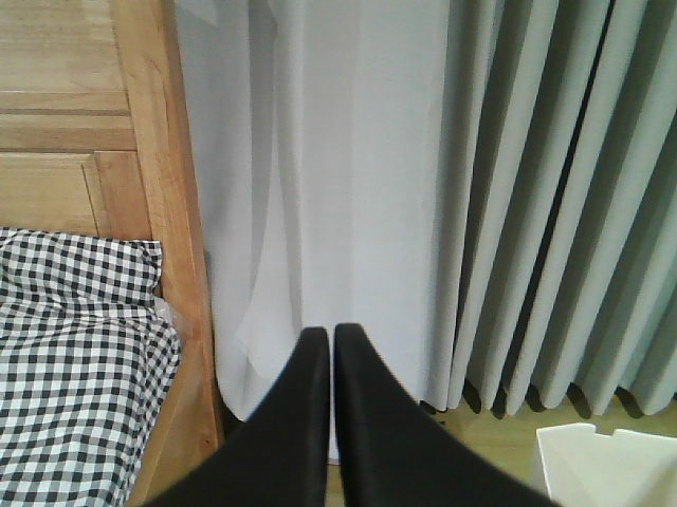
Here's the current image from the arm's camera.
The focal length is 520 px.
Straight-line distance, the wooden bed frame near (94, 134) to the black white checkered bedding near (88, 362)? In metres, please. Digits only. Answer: 0.314
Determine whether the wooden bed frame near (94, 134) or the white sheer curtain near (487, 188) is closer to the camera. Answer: wooden bed frame
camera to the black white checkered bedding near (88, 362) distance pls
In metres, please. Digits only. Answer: 0.655
